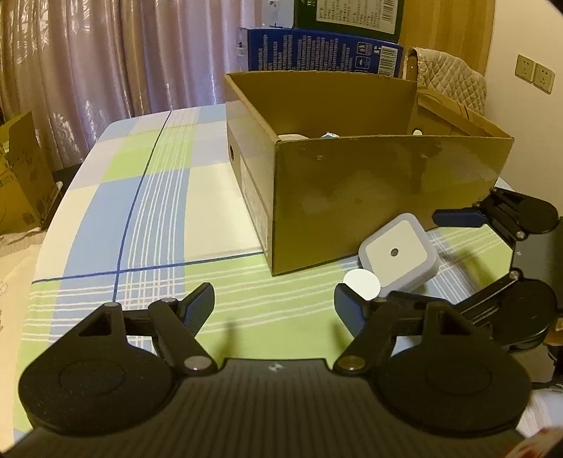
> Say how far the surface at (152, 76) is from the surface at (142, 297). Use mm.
~1288 millimeters
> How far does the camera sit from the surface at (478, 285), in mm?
~217 millimeters
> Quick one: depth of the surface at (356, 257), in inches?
~9.8 inches
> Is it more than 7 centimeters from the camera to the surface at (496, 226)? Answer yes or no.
Yes
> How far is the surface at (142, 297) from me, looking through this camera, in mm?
~208 millimeters
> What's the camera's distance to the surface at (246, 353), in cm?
~17.9 centimeters
